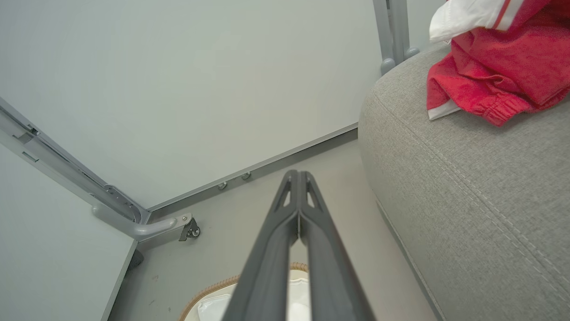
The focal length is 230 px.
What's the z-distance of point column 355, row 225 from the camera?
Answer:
Estimated at 56.7 centimeters.
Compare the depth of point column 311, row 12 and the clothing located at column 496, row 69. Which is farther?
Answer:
Point column 311, row 12, by depth.
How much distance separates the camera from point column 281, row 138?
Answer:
73.8 centimeters from the camera.
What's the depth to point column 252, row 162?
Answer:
It's 78.7 centimeters away.
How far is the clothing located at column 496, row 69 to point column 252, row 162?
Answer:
My estimate is 67.6 centimeters.
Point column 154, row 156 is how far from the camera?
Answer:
Roughly 73.1 centimeters.
